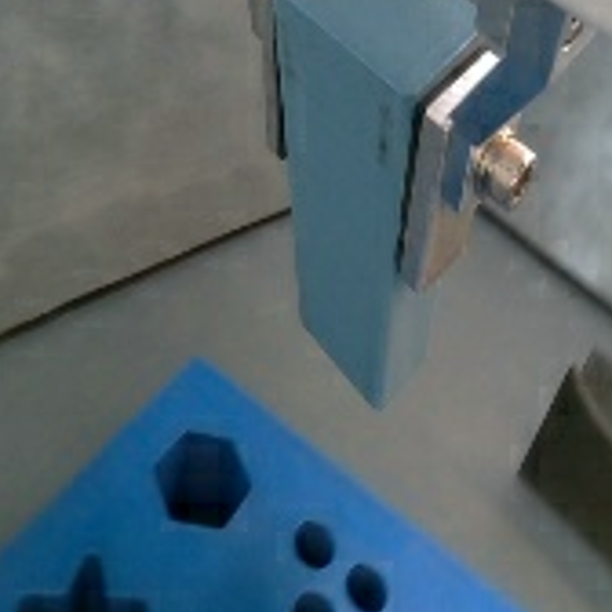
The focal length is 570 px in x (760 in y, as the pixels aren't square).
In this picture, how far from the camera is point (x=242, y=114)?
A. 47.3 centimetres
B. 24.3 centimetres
A.
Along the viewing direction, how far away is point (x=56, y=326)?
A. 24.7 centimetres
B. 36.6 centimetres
B.
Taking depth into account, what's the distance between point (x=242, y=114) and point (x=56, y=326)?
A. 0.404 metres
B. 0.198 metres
B.
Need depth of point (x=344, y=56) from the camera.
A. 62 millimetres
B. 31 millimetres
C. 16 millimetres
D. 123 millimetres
D.
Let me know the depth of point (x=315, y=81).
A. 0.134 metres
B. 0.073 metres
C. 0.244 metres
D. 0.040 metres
A.
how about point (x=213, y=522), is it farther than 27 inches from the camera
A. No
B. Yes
A.
